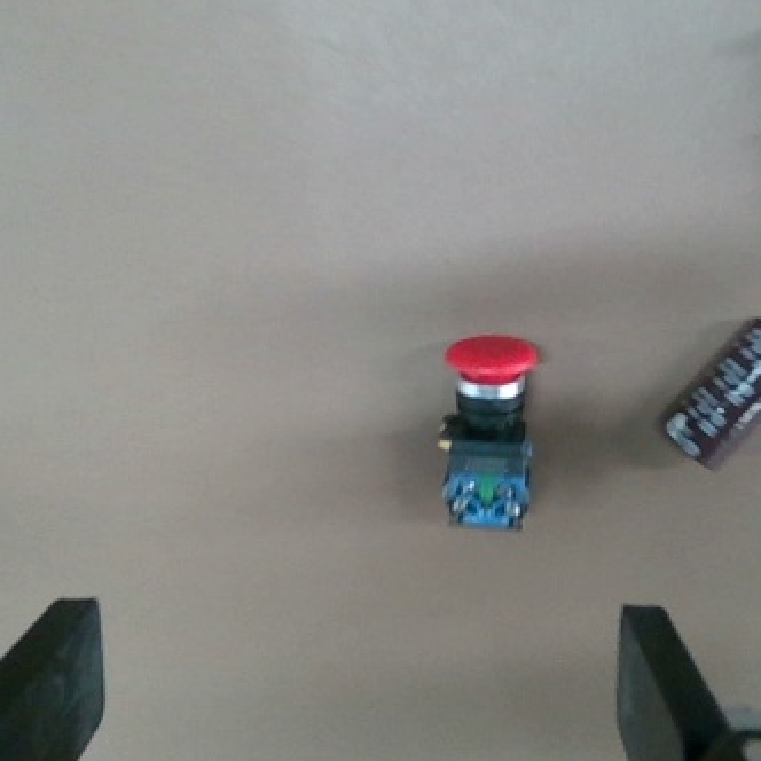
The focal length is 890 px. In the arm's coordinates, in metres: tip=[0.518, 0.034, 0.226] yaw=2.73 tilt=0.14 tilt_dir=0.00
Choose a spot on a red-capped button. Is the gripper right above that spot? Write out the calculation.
Red-capped button: at (491, 361)
Spot straight below the gripper: (461, 363)
Gap right in the image ~ 0.012 m
Gap up in the image ~ 0.001 m
Image right, in the arm's axes = (cos(yaw), sin(yaw)) = (cos(2.73), sin(2.73)) = (-0.916, 0.400)
Image up, in the arm's axes = (-sin(yaw), cos(yaw)) = (-0.400, -0.916)
Move = gap right * image right + gap up * image up = 0.012 * (-0.916, 0.400) + 0.001 * (-0.400, -0.916) = (-0.011, 0.004) m
Target = tip + move = (0.518, 0.034) + (-0.011, 0.004) = (0.507, 0.038) m
Length of the move = sqrt((-0.011)**2 + 0.004**2) = 0.012 m
Lined up (within 0.02 m)? 0.012 < 0.02, so yes
